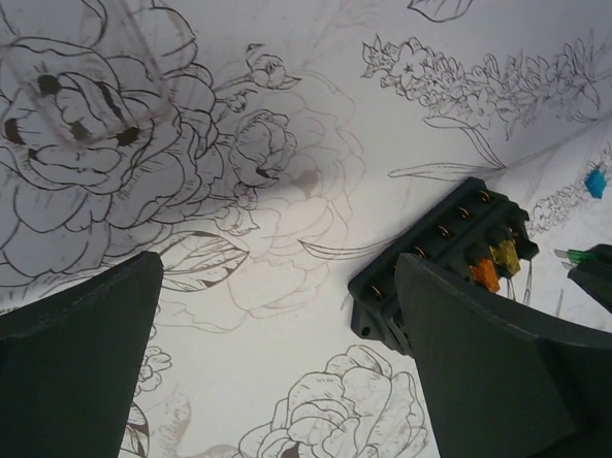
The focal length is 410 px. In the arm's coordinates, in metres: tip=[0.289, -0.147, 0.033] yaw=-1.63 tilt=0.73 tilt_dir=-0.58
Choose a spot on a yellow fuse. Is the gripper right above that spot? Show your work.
Yellow fuse: pixel (505, 254)
Where the gripper would land: (240, 237)
Error right in the picture ≈ 0.125 m
Error up in the picture ≈ -0.016 m
Picture right, in the arm's axes = (cos(yaw), sin(yaw)) = (cos(-1.63), sin(-1.63)) = (-0.059, -0.998)
Picture up, in the arm's axes = (-sin(yaw), cos(yaw)) = (0.998, -0.059)
Move = error right * picture right + error up * picture up = 0.125 * (-0.059, -0.998) + (-0.016) * (0.998, -0.059) = (-0.023, -0.124) m
Goal = tip + move = (0.289, -0.147) + (-0.023, -0.124) = (0.266, -0.271) m
Length of the move = sqrt((-0.023)^2 + (-0.124)^2) = 0.126 m
Lined up (within 0.02 m)? 0.126 >= 0.02, so no
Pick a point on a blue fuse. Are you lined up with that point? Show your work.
Blue fuse: pixel (594, 182)
Where the gripper would land: (240, 237)
Error right in the picture ≈ 0.246 m
Error up in the picture ≈ 0.006 m
Picture right, in the arm's axes = (cos(yaw), sin(yaw)) = (cos(-1.63), sin(-1.63)) = (-0.059, -0.998)
Picture up, in the arm's axes = (-sin(yaw), cos(yaw)) = (0.998, -0.059)
Move = error right * picture right + error up * picture up = 0.246 * (-0.059, -0.998) + 0.006 * (0.998, -0.059) = (-0.009, -0.246) m
Goal = tip + move = (0.289, -0.147) + (-0.009, -0.246) = (0.280, -0.393) m
Length of the move = sqrt((-0.009)^2 + (-0.246)^2) = 0.246 m
Lined up (within 0.02 m)? 0.246 >= 0.02, so no
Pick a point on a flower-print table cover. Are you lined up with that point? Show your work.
Flower-print table cover: pixel (342, 91)
Where the gripper would land: (240, 237)
Error right in the picture ≈ 0.047 m
Error up in the picture ≈ 0.061 m
Picture right, in the arm's axes = (cos(yaw), sin(yaw)) = (cos(-1.63), sin(-1.63)) = (-0.059, -0.998)
Picture up, in the arm's axes = (-sin(yaw), cos(yaw)) = (0.998, -0.059)
Move = error right * picture right + error up * picture up = 0.047 * (-0.059, -0.998) + 0.061 * (0.998, -0.059) = (0.058, -0.051) m
Goal = tip + move = (0.289, -0.147) + (0.058, -0.051) = (0.347, -0.198) m
Length of the move = sqrt(0.058^2 + (-0.051)^2) = 0.077 m
Lined up (within 0.02 m)? 0.077 >= 0.02, so no
